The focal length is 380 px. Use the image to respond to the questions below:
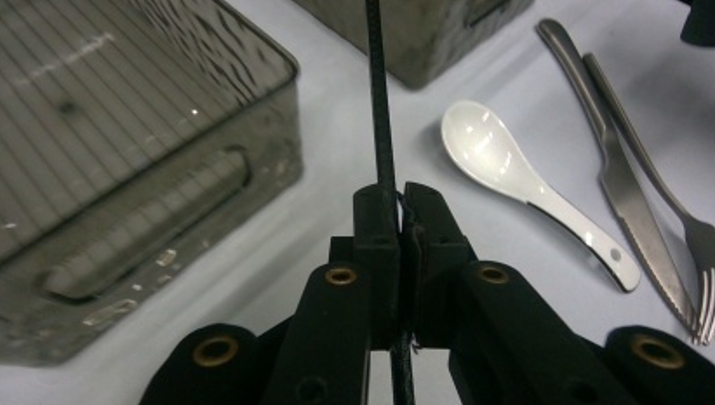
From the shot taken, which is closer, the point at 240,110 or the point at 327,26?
the point at 240,110

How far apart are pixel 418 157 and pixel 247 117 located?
4.50 inches

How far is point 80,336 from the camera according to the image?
157 mm

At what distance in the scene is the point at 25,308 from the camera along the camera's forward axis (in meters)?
0.123

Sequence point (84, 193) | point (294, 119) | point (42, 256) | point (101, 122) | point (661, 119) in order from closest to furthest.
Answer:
point (42, 256) → point (294, 119) → point (84, 193) → point (101, 122) → point (661, 119)

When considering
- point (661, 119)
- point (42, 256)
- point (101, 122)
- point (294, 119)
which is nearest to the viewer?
point (42, 256)

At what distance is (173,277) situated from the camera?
18.1cm

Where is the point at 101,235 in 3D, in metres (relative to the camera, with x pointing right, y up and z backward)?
(-0.086, -0.011, -0.127)

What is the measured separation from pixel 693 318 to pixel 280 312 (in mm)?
207

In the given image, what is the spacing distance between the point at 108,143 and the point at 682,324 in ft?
1.056

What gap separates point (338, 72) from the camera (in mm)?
251

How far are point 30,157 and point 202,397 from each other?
0.751 ft

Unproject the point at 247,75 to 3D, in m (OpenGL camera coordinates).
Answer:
(-0.056, 0.065, -0.192)

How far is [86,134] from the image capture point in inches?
8.49

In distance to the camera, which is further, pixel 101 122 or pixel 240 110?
pixel 101 122

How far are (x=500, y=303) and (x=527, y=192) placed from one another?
15.8 centimetres

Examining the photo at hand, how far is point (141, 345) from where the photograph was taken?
169 millimetres

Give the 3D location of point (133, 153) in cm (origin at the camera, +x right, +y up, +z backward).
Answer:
(-12.6, 2.7, -21.2)

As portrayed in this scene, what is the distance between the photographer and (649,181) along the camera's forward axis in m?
0.225

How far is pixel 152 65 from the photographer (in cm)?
24.2

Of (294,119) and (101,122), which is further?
(101,122)

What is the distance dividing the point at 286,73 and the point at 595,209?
187 millimetres

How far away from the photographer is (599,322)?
188 mm
